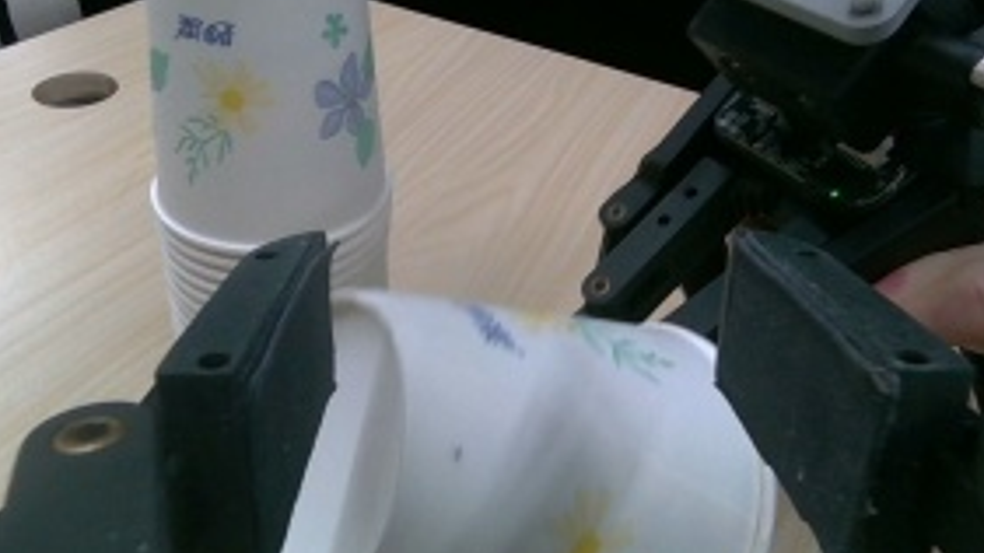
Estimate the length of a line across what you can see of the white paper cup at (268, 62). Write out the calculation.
True size ~ 5.7 cm
Opposite edges: (152, 73), (372, 53)
Size in the image = sqrt((372 - 152)**2 + (73 - 53)**2) = 221 px
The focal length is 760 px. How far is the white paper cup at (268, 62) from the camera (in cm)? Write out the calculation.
Distance = focal length * true size / size in the image = 760 * 5.7 / 221 = 19.6 cm
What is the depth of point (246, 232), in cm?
20.8
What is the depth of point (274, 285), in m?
0.084
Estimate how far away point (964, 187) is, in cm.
15.9
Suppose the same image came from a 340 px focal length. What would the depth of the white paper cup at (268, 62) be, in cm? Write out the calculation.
Distance = focal length * true size / size in the image = 340 * 5.7 / 221 = 8.8 cm
